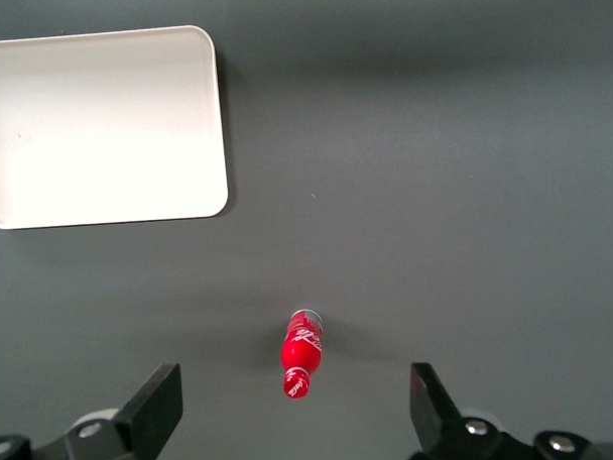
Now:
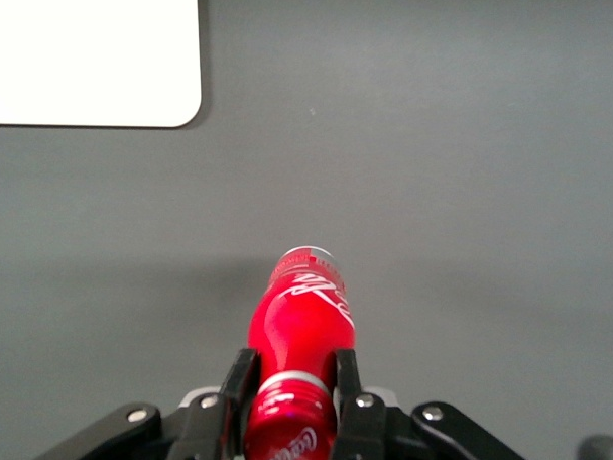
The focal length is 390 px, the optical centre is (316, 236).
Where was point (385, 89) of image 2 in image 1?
[367, 173]
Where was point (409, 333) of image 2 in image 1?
[406, 362]
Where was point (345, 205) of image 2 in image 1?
[344, 264]
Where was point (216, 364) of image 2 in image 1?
[252, 395]
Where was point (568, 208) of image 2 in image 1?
[527, 252]
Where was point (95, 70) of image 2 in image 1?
[150, 179]
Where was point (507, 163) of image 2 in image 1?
[472, 221]
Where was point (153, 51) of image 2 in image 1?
[192, 162]
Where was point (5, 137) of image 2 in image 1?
[89, 233]
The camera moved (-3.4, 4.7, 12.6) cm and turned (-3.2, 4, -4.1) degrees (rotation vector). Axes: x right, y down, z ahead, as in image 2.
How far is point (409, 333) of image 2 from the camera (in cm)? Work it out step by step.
Match in image 1: (406, 362)
Lens distortion: small
Without the rotation = (406, 362) rotated by (3.2, -4, 4.1) degrees = (368, 342)
Disparity in x = 368 - 409 = -41 px
Pixels from centre = 368 - 316 = 52 px
Depth = (focal length * move right - pixels from centre * move ahead) / disparity = (390 * (-3.4) - 52 * 12.6) / (-41) = (-1326 - 655.2) / (-41) = -1981.2 / (-41) = 48.3 cm
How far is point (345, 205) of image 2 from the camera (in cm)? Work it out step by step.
Match in image 1: (344, 264)
Lens distortion: small
Without the rotation = (344, 264) rotated by (3.2, -4, 4.1) degrees = (315, 243)
Disparity in y = 243 - 205 = 38 px
Pixels from centre = 243 - 236 = 7 px
Depth = (focal length * move down - pixels from centre * move ahead) / disparity = (390 * 4.7 - 7 * 12.6) / 38 = (1833 - 88.2) / 38 = 1744.8 / 38 = 45.9 cm
